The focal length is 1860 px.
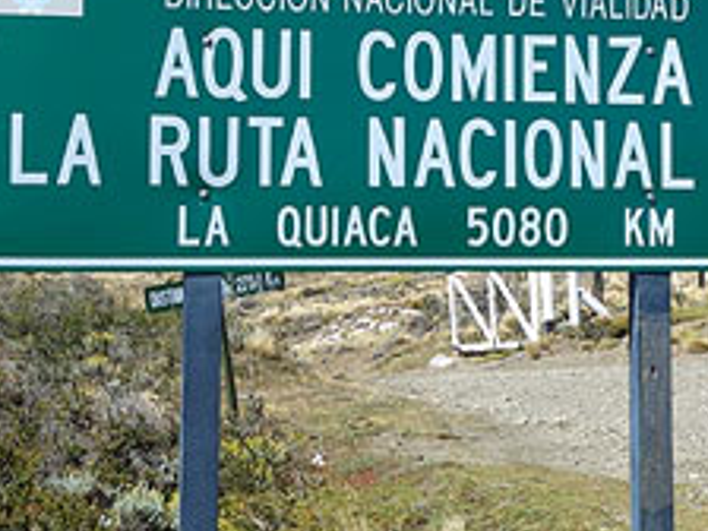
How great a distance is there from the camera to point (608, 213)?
539 centimetres

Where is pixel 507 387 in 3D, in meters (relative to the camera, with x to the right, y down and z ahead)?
(1.78, 1.40, 21.35)

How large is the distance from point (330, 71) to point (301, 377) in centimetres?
1736

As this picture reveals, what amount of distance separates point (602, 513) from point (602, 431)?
592 centimetres

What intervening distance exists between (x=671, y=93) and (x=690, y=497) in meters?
6.06

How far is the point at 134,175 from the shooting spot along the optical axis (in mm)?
5283

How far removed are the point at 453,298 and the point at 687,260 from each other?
24.1 metres

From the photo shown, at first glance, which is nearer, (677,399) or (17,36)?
(17,36)

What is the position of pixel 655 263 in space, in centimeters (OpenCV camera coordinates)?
(88, -1, 534)

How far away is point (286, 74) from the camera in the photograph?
534 cm

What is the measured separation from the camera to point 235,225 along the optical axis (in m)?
5.29

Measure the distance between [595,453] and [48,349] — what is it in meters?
5.99

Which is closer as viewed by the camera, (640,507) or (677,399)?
(640,507)

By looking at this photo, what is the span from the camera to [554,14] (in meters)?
5.42

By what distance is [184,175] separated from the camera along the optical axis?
5.29 m

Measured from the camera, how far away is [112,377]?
1608cm

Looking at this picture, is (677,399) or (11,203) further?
(677,399)

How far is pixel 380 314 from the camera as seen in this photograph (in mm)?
35757

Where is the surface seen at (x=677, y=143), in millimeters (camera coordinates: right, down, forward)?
(960, -361, 5441)

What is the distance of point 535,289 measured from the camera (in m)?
29.3

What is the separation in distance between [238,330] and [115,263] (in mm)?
20753
